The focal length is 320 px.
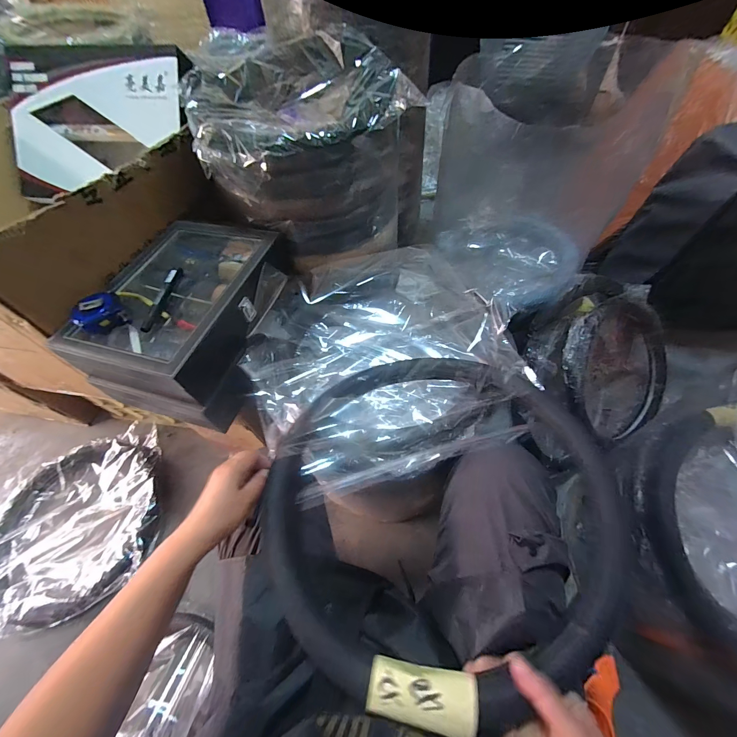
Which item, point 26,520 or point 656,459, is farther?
point 26,520

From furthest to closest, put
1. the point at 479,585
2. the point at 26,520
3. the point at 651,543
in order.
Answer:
1. the point at 26,520
2. the point at 651,543
3. the point at 479,585

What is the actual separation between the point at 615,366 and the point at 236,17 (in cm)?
199.8

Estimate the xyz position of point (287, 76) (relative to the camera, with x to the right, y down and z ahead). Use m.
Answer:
(-0.164, -0.592, 0.652)

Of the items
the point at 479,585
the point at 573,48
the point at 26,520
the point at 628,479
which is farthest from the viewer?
the point at 26,520

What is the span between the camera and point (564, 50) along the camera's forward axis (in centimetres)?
67.9

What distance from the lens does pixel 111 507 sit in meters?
0.85

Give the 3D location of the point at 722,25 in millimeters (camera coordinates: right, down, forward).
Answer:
(1122, -1085, 1019)

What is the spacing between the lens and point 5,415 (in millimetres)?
1073

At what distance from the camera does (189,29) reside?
1.58 meters

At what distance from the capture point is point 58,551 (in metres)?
0.78

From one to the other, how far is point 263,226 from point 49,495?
92.4cm

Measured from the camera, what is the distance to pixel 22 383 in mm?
742

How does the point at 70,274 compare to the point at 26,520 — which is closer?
the point at 70,274

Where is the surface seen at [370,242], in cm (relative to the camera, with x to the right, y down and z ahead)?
(0.5, -27.3, 69.9)

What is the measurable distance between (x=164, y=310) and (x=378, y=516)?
2.061 ft

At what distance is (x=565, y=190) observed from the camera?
0.81 meters

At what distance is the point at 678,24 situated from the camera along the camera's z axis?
1.07 m

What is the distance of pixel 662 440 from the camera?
0.57 meters

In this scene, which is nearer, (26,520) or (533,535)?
(533,535)

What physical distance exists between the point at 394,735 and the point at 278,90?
0.96 metres

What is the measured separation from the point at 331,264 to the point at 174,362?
0.37 meters

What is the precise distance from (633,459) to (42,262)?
102.3 cm
